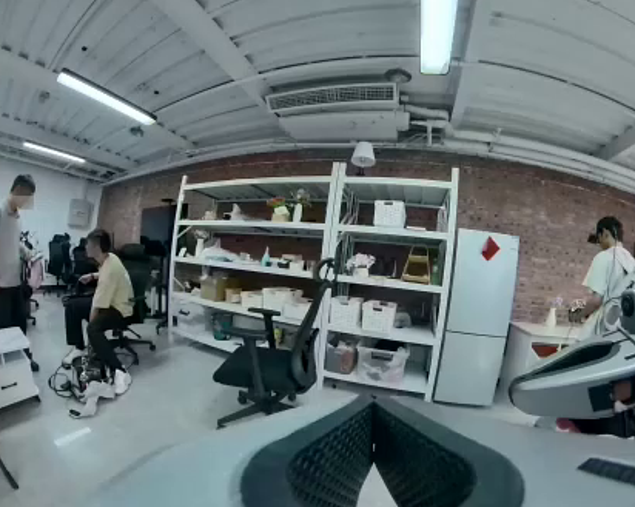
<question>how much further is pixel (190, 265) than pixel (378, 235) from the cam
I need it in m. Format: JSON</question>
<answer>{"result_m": 1.17}</answer>
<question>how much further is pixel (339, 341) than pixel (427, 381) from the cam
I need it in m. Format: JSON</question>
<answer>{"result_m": 0.50}</answer>
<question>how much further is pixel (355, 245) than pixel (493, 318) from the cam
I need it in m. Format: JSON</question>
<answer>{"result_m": 1.07}</answer>
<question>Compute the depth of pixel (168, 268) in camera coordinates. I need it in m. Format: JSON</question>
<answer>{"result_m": 3.28}</answer>
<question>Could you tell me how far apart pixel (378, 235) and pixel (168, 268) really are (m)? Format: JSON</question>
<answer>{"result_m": 3.03}</answer>
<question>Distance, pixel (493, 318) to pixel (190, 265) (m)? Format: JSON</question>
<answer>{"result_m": 3.57}</answer>
